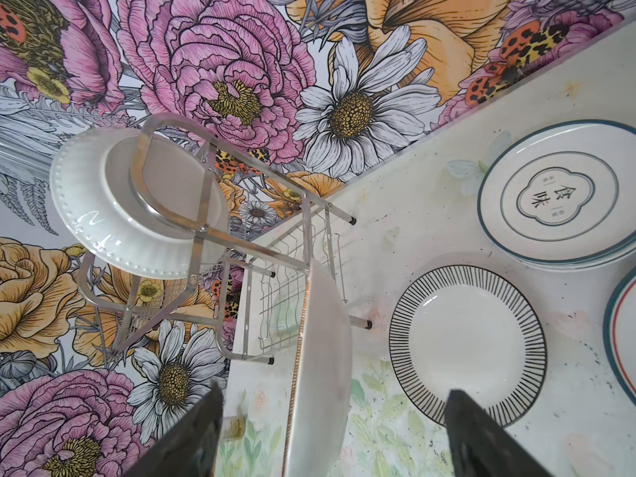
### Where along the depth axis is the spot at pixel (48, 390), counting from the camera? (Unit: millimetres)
about 606mm

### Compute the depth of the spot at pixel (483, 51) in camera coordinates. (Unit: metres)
about 0.430m

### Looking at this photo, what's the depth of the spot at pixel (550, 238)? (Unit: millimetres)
about 321mm

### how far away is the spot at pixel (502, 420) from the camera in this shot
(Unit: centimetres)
about 28.8cm

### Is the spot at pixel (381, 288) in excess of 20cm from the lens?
yes

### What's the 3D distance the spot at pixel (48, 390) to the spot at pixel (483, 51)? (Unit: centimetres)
about 105.5cm

